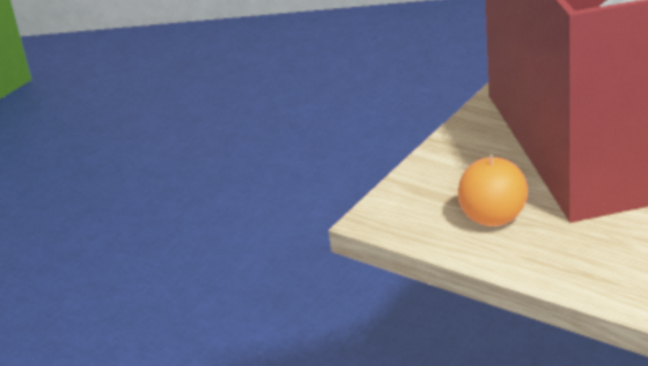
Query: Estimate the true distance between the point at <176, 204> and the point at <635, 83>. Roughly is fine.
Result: About 200cm.
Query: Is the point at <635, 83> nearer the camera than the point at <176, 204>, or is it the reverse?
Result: The point at <635, 83>.
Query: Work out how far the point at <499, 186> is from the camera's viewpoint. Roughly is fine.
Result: About 111cm.
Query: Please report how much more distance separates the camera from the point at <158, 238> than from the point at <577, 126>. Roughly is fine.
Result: About 177cm.
